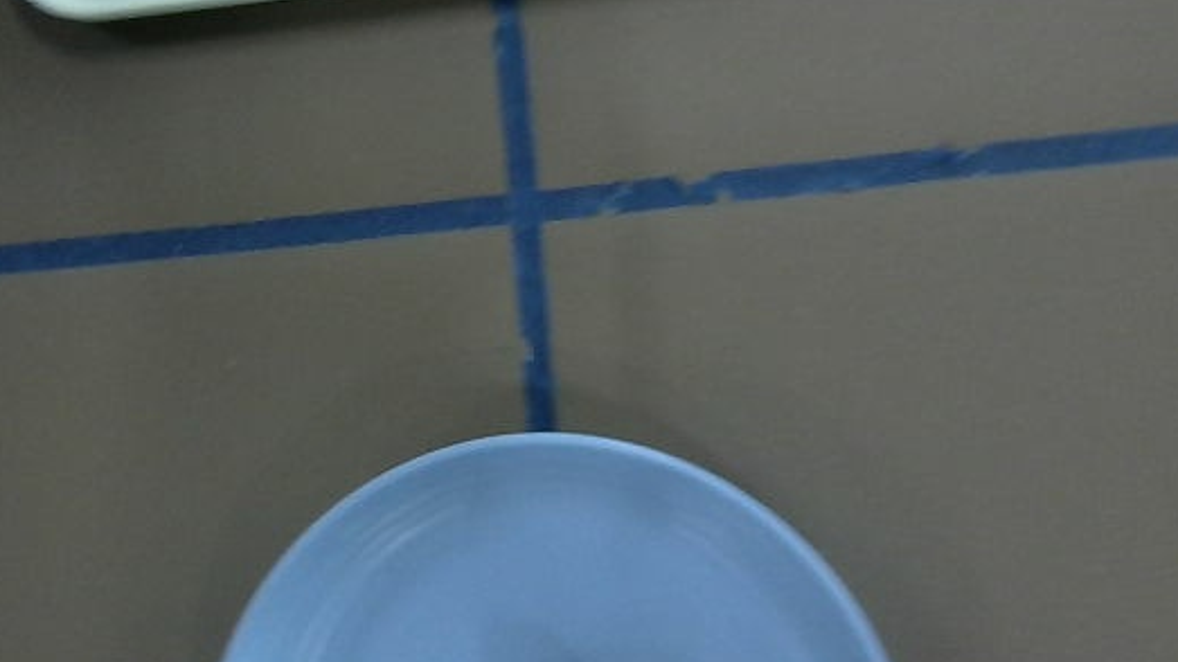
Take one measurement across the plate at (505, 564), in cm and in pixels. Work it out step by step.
Physical span: about 16.5 cm
Opposite edges: (260, 588), (845, 588)
Span in pixels = 845 - 260 = 585 px
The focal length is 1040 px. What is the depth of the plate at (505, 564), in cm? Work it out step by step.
Depth = focal length * physical span / span in pixels = 1040 * 16.5 / 585 = 29.3 cm
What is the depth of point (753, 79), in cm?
32.2
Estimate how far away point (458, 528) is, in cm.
31.3
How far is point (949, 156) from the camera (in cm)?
31.3
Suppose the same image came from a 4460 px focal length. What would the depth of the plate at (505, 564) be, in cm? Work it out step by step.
Depth = focal length * physical span / span in pixels = 4460 * 16.5 / 585 = 125.8 cm
